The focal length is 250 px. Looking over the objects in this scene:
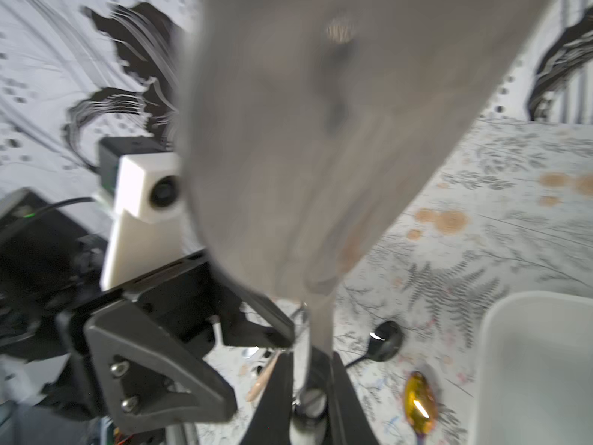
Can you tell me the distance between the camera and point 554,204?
12.35 inches

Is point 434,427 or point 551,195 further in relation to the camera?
point 551,195

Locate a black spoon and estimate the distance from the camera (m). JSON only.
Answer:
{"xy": [383, 338], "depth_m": 0.304}

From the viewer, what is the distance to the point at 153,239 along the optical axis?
0.165 meters

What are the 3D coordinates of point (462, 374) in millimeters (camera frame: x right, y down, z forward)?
(177, 152, 261)

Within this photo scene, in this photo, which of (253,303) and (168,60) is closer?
(253,303)

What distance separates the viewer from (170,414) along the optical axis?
131mm

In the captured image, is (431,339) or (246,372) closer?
(431,339)

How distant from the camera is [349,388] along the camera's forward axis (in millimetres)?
74

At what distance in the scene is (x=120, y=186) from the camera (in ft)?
0.448

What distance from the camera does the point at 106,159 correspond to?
5.46 inches

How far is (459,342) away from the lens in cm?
27.9

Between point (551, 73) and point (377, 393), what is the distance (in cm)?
49.7

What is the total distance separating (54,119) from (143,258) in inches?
21.95

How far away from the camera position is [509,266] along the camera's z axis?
0.979 feet

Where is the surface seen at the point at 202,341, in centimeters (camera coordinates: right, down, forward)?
(-6.7, 7.9, 18.4)

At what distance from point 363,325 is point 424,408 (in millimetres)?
113

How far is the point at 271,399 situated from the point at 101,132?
2.230 ft
